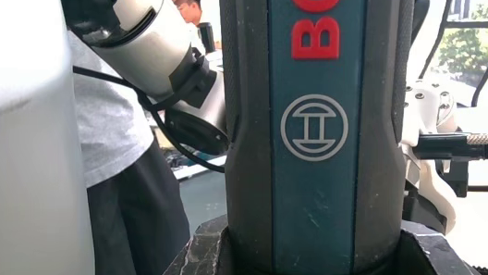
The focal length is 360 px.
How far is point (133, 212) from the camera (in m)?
0.64
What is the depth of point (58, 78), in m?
0.16
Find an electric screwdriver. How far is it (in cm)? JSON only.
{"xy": [317, 35], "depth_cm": 6.0}
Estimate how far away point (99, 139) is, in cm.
54.7
